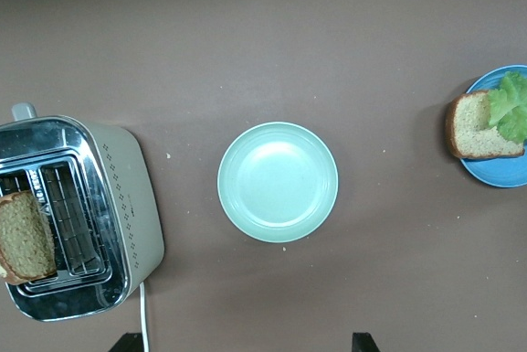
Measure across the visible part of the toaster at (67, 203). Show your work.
Physical size ~ 24.3 cm
Opposite edges: (43, 117), (97, 312)
Apparent size = sqrt((97 - 43)**2 + (312 - 117)**2) = 202 px
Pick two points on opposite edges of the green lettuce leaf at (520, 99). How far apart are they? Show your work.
Physical size ~ 10.8 cm
Opposite edges: (519, 143), (522, 75)
Apparent size = sqrt((522 - 519)**2 + (143 - 75)**2) = 68 px
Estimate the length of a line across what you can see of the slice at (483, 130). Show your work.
Physical size ~ 10.8 cm
Opposite edges: (481, 90), (486, 158)
Apparent size = sqrt((486 - 481)**2 + (158 - 90)**2) = 68 px
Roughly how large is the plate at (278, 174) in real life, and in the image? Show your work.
Physical size ~ 19.8 cm
Opposite edges: (217, 181), (337, 181)
Apparent size = 337 - 217 = 120 px
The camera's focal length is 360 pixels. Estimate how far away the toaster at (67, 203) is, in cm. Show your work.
Depth = focal length * physical size / apparent size = 360 * 24.3 / 202 = 43.3 cm
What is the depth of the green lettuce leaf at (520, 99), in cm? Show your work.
Depth = focal length * physical size / apparent size = 360 * 10.8 / 68 = 57.2 cm
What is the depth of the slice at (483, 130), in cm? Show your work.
Depth = focal length * physical size / apparent size = 360 * 10.8 / 68 = 57.2 cm
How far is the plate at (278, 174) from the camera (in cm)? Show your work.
Depth = focal length * physical size / apparent size = 360 * 19.8 / 120 = 59.4 cm
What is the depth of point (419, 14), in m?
0.576
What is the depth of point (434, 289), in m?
0.642
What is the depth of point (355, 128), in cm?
59.8
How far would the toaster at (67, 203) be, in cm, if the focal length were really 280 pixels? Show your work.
Depth = focal length * physical size / apparent size = 280 * 24.3 / 202 = 33.7 cm
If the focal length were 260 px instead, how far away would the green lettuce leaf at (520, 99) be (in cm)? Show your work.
Depth = focal length * physical size / apparent size = 260 * 10.8 / 68 = 41.3 cm
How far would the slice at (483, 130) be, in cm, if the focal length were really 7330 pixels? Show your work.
Depth = focal length * physical size / apparent size = 7330 * 10.8 / 68 = 1164.2 cm
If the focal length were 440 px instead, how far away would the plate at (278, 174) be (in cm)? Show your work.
Depth = focal length * physical size / apparent size = 440 * 19.8 / 120 = 72.6 cm
